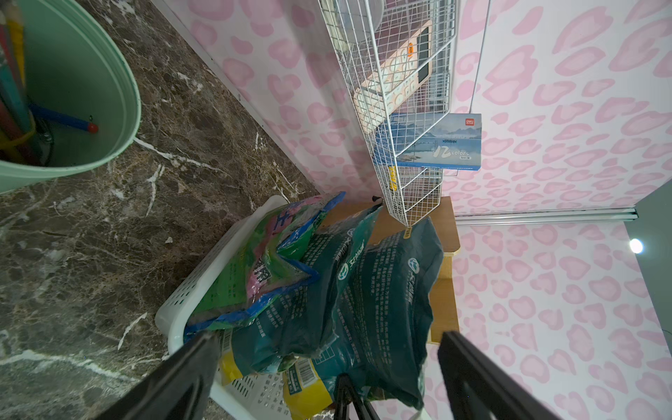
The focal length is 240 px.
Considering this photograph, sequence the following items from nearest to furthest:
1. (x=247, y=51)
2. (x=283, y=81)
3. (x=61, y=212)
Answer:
1. (x=61, y=212)
2. (x=247, y=51)
3. (x=283, y=81)

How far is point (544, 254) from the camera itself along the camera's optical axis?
0.822m

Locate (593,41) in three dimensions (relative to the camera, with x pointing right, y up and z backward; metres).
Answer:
(0.417, 0.247, -0.370)

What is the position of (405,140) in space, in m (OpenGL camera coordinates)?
(0.143, 0.120, -0.436)

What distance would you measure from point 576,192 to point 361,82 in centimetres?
84.3

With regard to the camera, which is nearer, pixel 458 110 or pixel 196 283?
pixel 196 283

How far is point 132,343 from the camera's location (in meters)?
0.285

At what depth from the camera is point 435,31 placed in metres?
0.324

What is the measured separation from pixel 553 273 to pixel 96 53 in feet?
3.808

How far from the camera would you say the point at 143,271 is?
30.2 cm

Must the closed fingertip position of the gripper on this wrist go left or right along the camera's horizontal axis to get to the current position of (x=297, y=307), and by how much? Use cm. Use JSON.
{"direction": "left", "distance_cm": 3.7}

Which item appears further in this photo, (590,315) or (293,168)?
(590,315)

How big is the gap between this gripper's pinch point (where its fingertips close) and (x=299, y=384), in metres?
0.323

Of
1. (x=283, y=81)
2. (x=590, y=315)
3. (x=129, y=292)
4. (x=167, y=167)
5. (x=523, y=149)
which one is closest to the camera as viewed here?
(x=129, y=292)

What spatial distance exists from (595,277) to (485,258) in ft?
0.976

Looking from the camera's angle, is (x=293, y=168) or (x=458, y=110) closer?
(x=458, y=110)

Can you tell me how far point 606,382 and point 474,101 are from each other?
0.849m

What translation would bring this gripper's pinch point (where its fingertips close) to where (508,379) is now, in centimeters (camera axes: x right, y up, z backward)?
(5.3, 0.4, 2.6)

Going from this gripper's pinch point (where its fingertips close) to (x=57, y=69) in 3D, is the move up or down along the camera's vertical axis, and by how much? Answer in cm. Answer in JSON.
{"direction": "up", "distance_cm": 15.2}

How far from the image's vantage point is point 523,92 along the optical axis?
459 millimetres

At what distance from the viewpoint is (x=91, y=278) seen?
0.838 ft

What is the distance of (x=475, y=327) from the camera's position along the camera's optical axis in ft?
2.718

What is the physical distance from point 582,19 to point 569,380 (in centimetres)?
88.6

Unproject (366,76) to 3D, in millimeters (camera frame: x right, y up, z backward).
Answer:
(49, 161, -304)

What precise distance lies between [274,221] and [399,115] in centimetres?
30.4

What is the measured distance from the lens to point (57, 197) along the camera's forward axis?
0.236 meters

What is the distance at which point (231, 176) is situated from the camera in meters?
0.445
